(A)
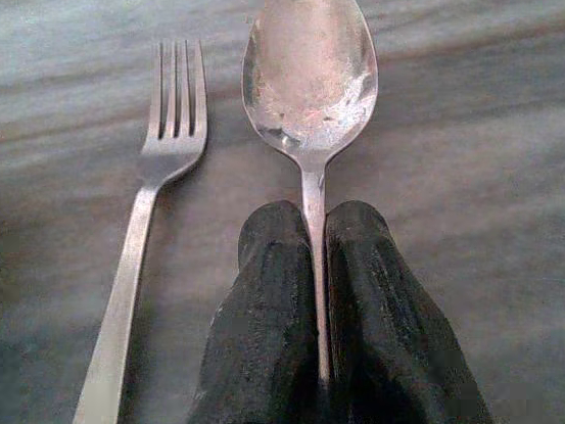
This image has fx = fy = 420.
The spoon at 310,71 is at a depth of 0.123m.
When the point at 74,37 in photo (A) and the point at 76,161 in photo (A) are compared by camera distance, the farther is the point at 74,37 in photo (A).
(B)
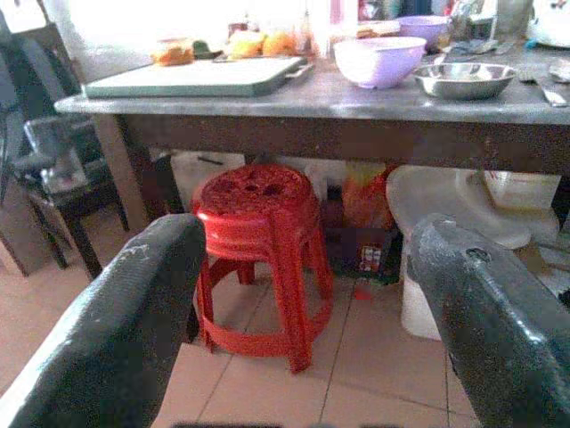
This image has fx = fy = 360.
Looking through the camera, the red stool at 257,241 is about 0.755m away.
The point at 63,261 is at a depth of 1.386m.
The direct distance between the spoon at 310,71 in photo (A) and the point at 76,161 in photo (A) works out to 0.085m.
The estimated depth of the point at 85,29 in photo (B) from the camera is 1.345m.
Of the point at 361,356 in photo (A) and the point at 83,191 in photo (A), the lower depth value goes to the point at 361,356 in photo (A).
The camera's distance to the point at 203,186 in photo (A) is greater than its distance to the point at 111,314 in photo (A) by 0.023m.
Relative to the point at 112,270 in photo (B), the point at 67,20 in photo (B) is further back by 1.277m.
